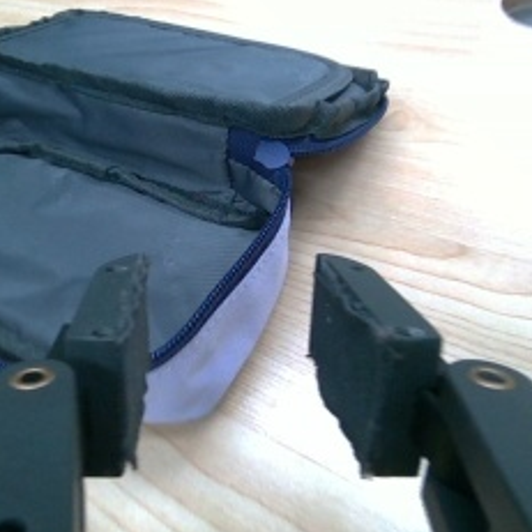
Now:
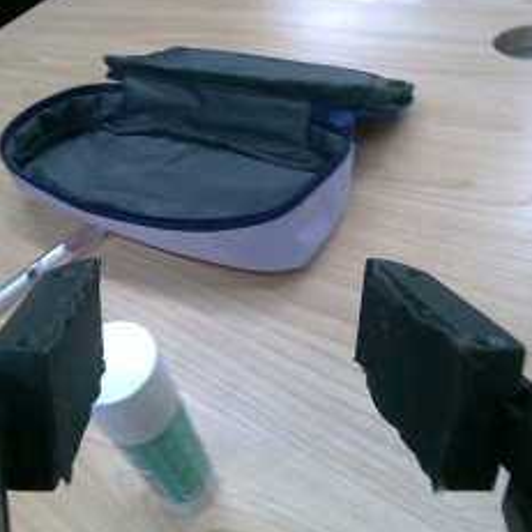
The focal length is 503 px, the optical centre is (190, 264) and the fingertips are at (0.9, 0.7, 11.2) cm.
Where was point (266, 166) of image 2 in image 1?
[171, 217]
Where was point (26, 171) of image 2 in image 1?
out of view
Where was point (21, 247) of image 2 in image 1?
out of view
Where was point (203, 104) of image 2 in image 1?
[85, 116]
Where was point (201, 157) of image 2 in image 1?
[84, 197]
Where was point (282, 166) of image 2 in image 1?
[193, 217]
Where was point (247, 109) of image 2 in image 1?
[142, 129]
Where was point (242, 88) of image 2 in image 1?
[131, 99]
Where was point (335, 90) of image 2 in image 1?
[260, 114]
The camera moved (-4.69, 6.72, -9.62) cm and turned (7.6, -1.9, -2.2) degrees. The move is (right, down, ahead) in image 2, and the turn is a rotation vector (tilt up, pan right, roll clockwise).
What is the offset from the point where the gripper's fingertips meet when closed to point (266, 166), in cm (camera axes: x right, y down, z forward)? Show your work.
Same point in image 1: (171, 217)
Lens distortion: small
Corrected for the turn = (171, 217) rotated by (-7.6, 1.9, 2.2) degrees = (188, 283)
Shift in y = 283 - 166 = 117 px
Pixels from centre = 283 - 264 = 19 px
Depth = (focal length * move down - pixels from centre * move ahead) / shift = (503 * 6.72 - 19 * (-9.62)) / 117 = (3380.16 - (-182.78)) / 117 = 3562.94 / 117 = 30.5 cm
Right of the camera = (x - centre x) * depth / focal length = (266 - 190) * 30.5 / 503 = 4.6 cm
Down from the camera = (y - centre y) * depth / focal length = (166 - 264) * 30.5 / 503 = -5.9 cm
From the fingertips = (right, down, depth) - fingertips = (4.6, -5.9, 30.5) - (0.9, 0.7, 11.2) = (3.7, -6.6, 19.3) cm
Between the fingers? no
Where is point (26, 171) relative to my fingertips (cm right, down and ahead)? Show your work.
Same point in image 1: out of view, so can't triangulate
Depth by eye: about 33.6 cm
Right of the camera = (x - centre x) * depth / focal length = (26 - 190) * 33.6 / 503 = -11.0 cm
Down from the camera = (y - centre y) * depth / focal length = (171 - 264) * 33.6 / 503 = -6.2 cm
From the fingertips = (right, down, depth) - fingertips = (-11.0, -6.2, 33.6) - (0.9, 0.7, 11.2) = (-11.9, -6.9, 22.4) cm
Between the fingers? no
